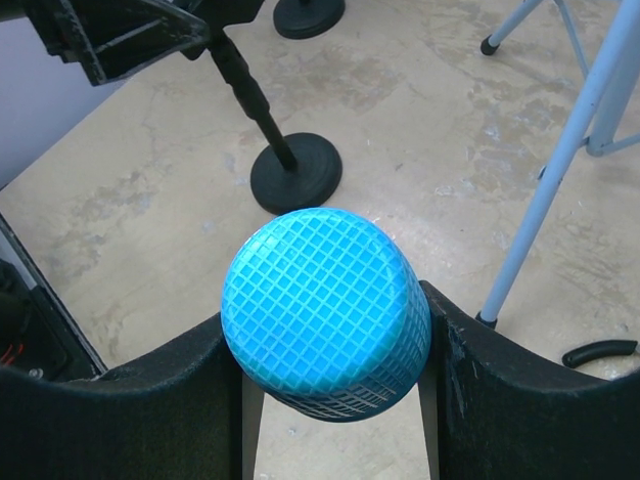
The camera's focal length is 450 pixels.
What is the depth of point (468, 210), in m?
0.448
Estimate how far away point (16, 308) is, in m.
0.487
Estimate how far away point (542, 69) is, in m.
0.506
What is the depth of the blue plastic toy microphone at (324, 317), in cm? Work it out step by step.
Real size ≈ 3.7 cm
Edge pixels: (247, 373), (406, 260)
Size in pixels = sqrt((406 - 247)^2 + (373 - 260)^2) = 195 px
Distance = focal length * real size / size in pixels = 450 * 3.7 / 195 = 8.5 cm
